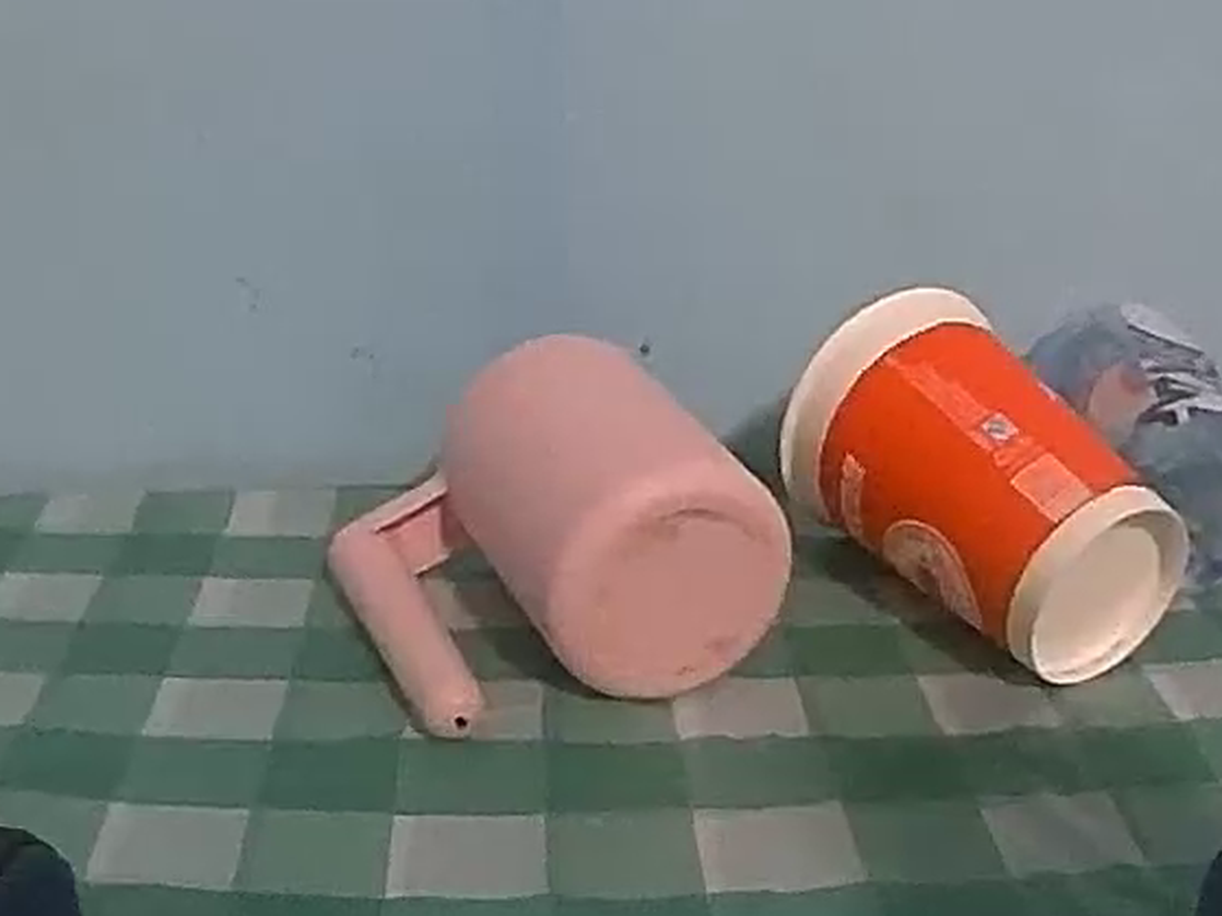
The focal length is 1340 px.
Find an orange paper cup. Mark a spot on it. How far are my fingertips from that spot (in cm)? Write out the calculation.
Where the fingertips would meet: pixel (628, 792), depth ≈ 13.1 cm
Orange paper cup: pixel (923, 436), depth ≈ 38.3 cm
Forward = object depth - fingertip depth = 38.3 - 13.1 = 25.2 cm
Right of the fingertips ≈ 8.5 cm
Down from the fingertips ≈ -3.7 cm
Straight-line distance = sqrt(forward^2 + right^2 + down^2) = sqrt(25.2^2 + 8.5^2 + (-3.7)^2) = 26.9 cm
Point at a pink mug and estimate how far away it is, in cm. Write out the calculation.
Pixel: (619, 523)
Edges: (414, 712), (701, 425)
Size in pixels = sqrt((701 - 414)^2 + (712 - 425)^2) = 406 px
Actual size ≈ 10.7 cm
Distance = focal length * actual size / size in pixels = 1340 * 10.7 / 406 = 35.3 cm
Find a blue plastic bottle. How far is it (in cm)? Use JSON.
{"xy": [1155, 396], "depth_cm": 41.0}
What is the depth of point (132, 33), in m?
0.419
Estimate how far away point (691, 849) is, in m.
0.303
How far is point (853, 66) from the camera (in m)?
0.453
